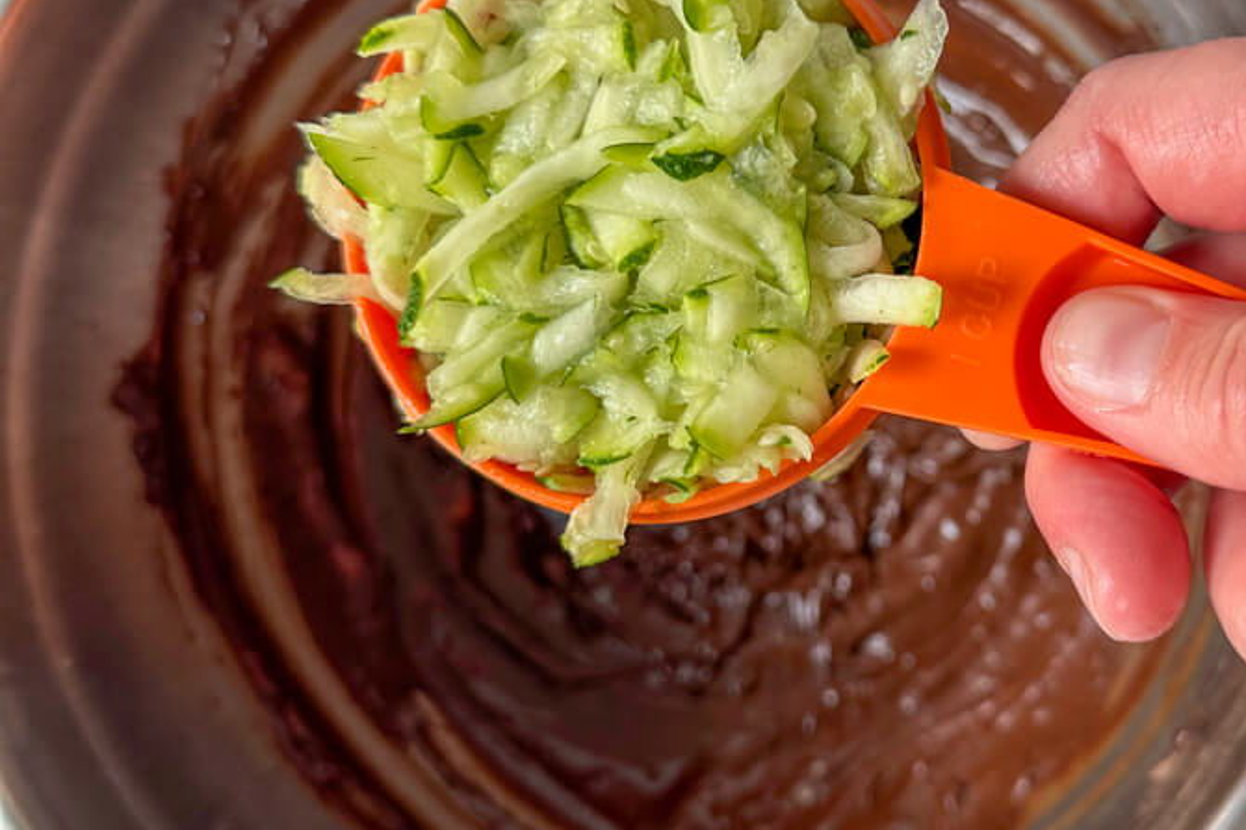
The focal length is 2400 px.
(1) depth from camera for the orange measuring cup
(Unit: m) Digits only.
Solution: 0.341
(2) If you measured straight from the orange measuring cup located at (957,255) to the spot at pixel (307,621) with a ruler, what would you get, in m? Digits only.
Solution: 0.132
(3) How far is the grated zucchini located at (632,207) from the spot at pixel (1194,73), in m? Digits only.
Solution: 0.085
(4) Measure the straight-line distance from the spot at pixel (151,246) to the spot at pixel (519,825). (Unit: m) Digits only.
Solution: 0.113
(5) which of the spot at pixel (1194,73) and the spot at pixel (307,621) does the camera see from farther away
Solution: spot at pixel (307,621)
